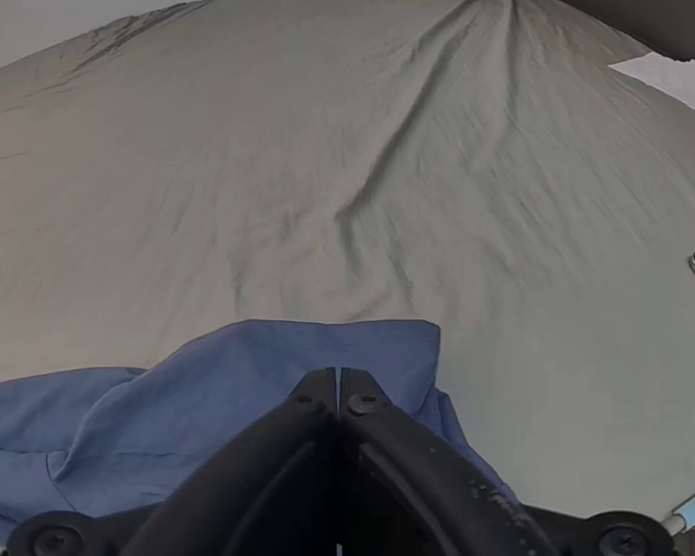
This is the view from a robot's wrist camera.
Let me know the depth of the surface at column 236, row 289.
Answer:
32.7 centimeters.
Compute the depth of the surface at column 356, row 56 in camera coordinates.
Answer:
60.3 centimeters.
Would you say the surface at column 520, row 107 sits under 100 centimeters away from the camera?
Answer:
Yes.
